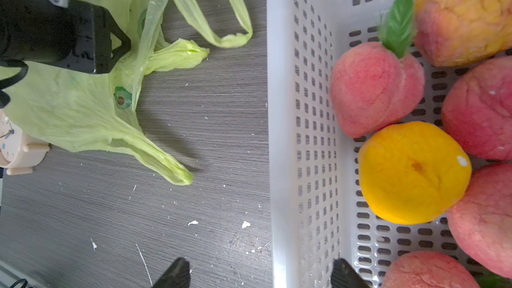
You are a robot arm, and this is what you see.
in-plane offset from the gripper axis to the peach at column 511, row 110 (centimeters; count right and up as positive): 14, 5
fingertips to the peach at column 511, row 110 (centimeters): 16
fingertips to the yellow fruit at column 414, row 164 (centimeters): 11
